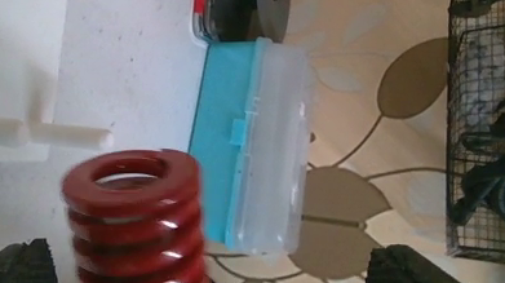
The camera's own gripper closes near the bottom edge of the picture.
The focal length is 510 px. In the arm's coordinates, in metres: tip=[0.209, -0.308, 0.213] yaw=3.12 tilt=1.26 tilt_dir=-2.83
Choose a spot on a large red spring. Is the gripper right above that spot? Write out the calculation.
Large red spring: pixel (133, 203)
Going straight down, the gripper lands at: (131, 260)
Gap right in the picture ~ 0.001 m
Gap up in the picture ~ 0.012 m
Picture right, in the arm's axes = (cos(yaw), sin(yaw)) = (cos(3.12), sin(3.12)) = (-1.000, 0.022)
Picture up, in the arm's axes = (-sin(yaw), cos(yaw)) = (-0.022, -1.000)
Move = gap right * picture right + gap up * picture up = 0.001 * (-1.000, 0.022) + 0.012 * (-0.022, -1.000) = (-0.001, -0.012) m
New position = tip + move = (0.209, -0.308) + (-0.001, -0.012) = (0.208, -0.320) m
Distance to move = sqrt((-0.001)**2 + (-0.012)**2) = 0.012 m
Lined up (within 0.02 m)? 0.012 < 0.02, so yes
